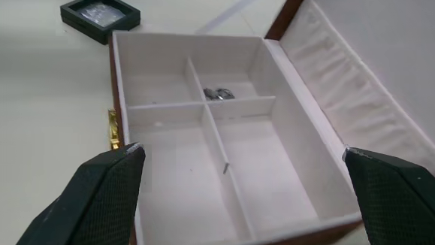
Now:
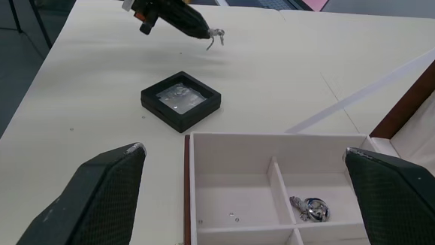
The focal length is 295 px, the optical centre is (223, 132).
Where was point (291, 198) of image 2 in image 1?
[205, 90]
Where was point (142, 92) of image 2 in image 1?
[61, 7]
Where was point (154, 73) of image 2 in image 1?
out of view
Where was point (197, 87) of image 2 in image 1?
[117, 5]
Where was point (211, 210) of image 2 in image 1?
[138, 101]
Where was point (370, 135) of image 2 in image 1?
[264, 38]
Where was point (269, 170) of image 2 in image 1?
[185, 69]
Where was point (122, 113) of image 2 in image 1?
[43, 28]
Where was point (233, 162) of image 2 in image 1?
[153, 62]
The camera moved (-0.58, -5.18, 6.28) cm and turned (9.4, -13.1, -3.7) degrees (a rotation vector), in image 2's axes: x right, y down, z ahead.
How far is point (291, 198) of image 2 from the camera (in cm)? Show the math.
Match in image 1: (205, 90)
Lens distortion: small
With the camera's turn undone = (205, 90) rotated by (-9.4, 13.1, 3.7) degrees = (274, 140)
Disparity in y = 140 − 198 = -58 px
Pixels from centre = 140 − 132 = 8 px
Depth = (focal length × move down − pixels from centre × move ahead) ÷ disparity = (295 × (-5.18) − 8 × 6.28) ÷ (-58) = (-1528.1 − 50.24) ÷ (-58) = -1578.34 ÷ (-58) = 27.2 cm
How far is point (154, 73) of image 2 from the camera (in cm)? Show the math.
Match in image 1: out of view, so can't triangulate
Depth ≈ 40.2 cm
